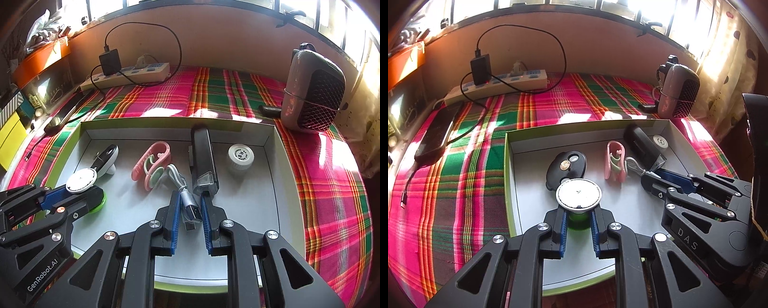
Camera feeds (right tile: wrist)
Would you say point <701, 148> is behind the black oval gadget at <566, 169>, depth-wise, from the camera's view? Yes
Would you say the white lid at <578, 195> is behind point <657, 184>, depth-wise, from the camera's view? No
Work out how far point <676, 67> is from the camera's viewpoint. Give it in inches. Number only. 7.4
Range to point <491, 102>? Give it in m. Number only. 0.238
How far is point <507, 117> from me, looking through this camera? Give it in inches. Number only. 8.1
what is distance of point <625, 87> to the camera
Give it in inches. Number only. 14.3
